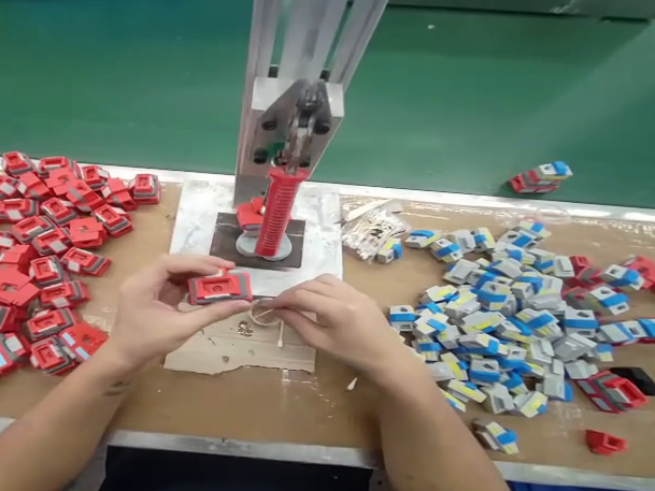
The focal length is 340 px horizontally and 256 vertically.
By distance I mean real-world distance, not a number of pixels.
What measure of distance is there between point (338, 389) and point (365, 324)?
134 mm

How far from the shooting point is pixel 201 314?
23.1 cm

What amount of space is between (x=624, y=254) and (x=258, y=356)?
50.3cm

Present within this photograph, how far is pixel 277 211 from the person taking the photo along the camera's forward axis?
9.38 inches

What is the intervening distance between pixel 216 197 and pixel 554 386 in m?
0.443

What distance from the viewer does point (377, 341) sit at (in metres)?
0.280

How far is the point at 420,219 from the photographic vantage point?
49.8 centimetres

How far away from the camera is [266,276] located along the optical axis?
37.6cm

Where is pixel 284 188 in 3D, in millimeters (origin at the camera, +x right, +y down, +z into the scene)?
(-29, -48, 227)

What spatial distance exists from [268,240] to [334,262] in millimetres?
171

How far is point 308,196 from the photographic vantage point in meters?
0.448

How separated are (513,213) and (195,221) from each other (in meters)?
0.415

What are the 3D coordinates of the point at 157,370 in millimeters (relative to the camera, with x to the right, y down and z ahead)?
(-167, 167, 293)

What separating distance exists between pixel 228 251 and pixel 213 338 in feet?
0.408

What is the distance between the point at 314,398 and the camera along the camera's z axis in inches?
13.15

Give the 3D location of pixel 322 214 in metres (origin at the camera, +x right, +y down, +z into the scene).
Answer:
(-0.009, -0.049, 0.439)

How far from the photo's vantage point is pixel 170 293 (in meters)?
0.258

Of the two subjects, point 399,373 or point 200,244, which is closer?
point 399,373

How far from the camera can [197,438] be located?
0.278 metres
